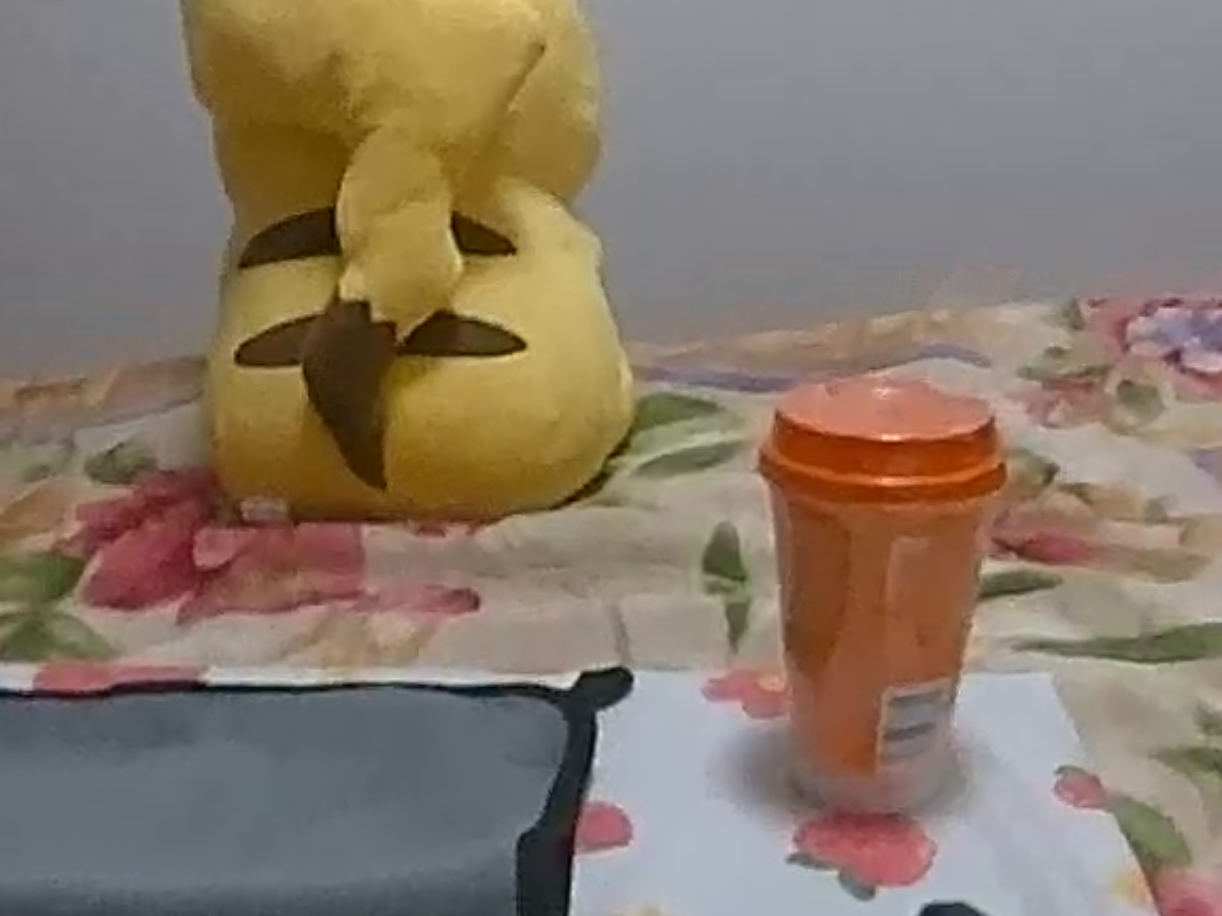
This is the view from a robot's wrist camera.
Rebuilding this photo as paper cutout layers, should the orange cup be placed behind the yellow plush toy?
Answer:
No.
Reading the picture upward from its lower edge, which comes last, the orange cup or the yellow plush toy?
Answer:
The yellow plush toy.
Splitting the photo down the middle, which half would be safe to throw away if the yellow plush toy is needed, right or left?
Answer:
Right.
Reading the image from its top edge downward, does the orange cup come after the yellow plush toy?
Answer:
Yes.
Numbering them 1 and 2 from the left in this photo, which gets number 1, the orange cup or the yellow plush toy?
Answer:
The yellow plush toy.
To centre the orange cup in the frame, would a left or right pan of the camera help?
Answer:
Right.
